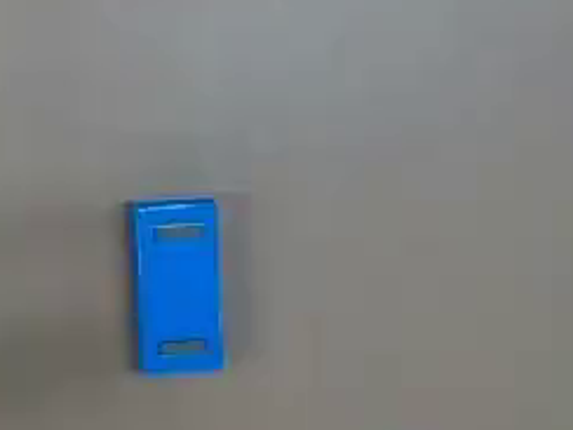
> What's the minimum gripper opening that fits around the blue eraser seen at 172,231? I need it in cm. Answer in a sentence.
From the image, the width of the blue eraser seen at 172,231 is estimated at 5.2 cm.
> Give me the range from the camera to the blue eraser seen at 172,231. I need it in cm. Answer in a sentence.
The z-distance from the camera to the blue eraser seen at 172,231 is 56.1 cm.
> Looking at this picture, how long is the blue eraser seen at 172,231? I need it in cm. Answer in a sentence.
Physically, the blue eraser seen at 172,231 is about 10.9 cm in length.
